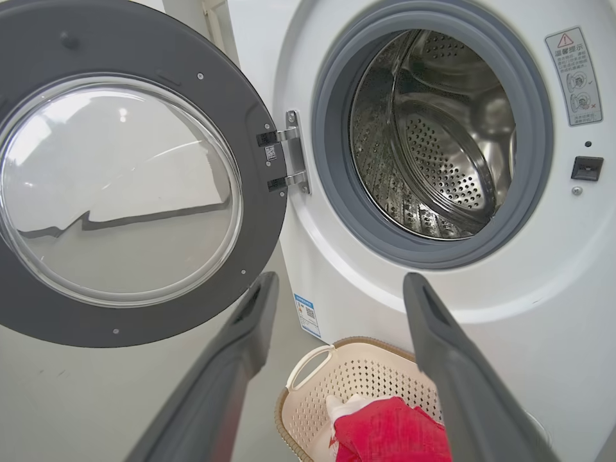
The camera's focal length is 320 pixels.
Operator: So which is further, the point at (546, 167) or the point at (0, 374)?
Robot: The point at (0, 374).
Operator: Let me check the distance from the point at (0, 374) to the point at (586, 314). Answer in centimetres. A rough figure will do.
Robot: 130 cm.
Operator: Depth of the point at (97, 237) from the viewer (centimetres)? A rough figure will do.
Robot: 44 cm.
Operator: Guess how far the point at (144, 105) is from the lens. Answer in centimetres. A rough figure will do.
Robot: 43 cm.
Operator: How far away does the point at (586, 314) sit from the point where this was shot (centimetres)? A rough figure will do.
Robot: 31 cm.
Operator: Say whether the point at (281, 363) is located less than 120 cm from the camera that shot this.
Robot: Yes.
